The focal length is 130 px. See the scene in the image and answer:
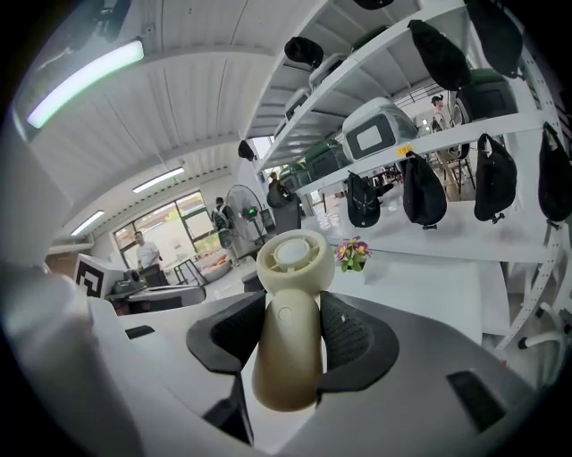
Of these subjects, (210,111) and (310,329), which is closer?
(310,329)

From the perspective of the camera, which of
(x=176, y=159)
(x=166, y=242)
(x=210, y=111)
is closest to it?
(x=210, y=111)

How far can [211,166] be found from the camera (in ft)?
11.336

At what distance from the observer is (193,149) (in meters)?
2.102

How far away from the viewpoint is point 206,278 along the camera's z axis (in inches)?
106.43

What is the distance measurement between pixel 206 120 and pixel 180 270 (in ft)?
9.780

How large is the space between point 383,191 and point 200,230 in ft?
15.104

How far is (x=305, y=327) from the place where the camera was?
7.8 cm

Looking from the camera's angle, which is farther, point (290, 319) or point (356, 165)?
point (356, 165)

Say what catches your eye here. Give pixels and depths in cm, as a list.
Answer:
- fan (289, 339): 7.2 cm

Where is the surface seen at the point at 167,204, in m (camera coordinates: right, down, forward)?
(-3.764, -0.682, 3.208)

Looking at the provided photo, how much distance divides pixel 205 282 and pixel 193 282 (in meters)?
0.361

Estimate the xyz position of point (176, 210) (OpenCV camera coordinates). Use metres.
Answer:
(-3.505, -0.522, 3.353)

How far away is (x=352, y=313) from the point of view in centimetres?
6.3

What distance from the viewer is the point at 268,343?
72 millimetres

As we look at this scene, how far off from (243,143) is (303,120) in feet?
2.789

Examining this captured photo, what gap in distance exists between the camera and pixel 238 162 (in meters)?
3.525

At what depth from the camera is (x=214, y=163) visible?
3.401 metres
